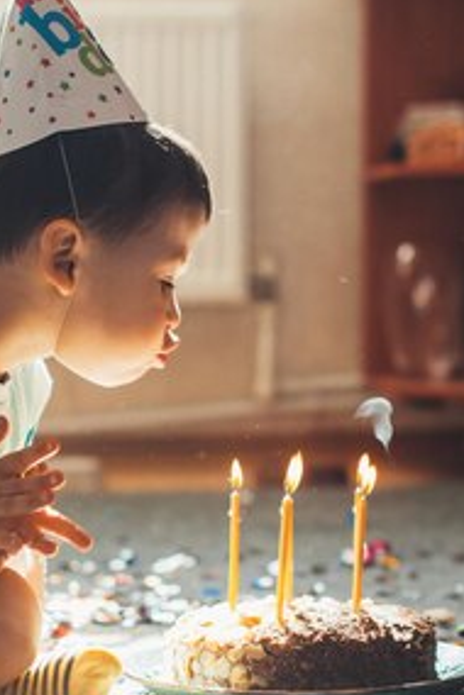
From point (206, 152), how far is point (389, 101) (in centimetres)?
30

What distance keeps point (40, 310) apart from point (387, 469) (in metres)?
1.77

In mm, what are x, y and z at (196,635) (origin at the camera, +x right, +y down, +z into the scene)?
(-24, 193, 1255)

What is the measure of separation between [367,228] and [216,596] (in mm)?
1294

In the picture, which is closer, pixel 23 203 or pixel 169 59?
pixel 23 203

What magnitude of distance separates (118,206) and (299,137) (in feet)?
6.18

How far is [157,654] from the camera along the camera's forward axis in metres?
1.36

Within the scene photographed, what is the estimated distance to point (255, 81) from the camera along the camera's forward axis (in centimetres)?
308

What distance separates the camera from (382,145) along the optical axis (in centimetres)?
296

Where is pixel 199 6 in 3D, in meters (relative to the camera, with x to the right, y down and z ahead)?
(-0.05, -0.54, 2.99)

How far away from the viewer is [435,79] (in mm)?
3016

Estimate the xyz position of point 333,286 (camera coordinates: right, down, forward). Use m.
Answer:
(0.17, -0.10, 3.11)

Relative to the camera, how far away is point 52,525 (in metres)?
1.11

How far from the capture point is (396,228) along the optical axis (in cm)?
299

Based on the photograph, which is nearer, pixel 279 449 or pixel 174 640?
pixel 174 640

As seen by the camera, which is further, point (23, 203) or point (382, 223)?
point (382, 223)

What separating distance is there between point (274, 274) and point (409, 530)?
0.94m

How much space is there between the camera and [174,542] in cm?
213

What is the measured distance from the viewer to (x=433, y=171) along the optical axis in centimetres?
280

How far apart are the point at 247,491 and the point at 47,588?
2.65 feet

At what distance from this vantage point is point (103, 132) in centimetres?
124
